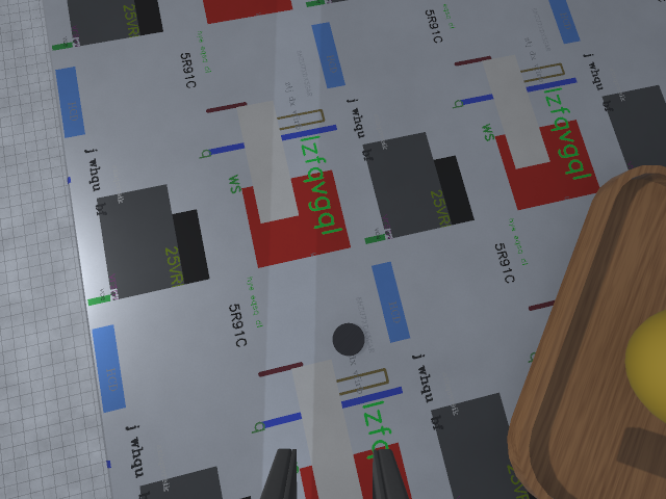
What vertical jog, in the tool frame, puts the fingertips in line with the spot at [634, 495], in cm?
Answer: Down 8.4 centimeters
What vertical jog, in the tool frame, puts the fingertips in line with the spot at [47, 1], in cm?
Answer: Up 20.6 centimeters
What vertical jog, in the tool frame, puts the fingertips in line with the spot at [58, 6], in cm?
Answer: Up 20.2 centimeters
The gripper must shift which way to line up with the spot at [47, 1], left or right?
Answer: Left
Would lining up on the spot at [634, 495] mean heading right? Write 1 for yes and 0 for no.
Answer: 1
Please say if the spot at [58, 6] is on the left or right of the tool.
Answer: Left
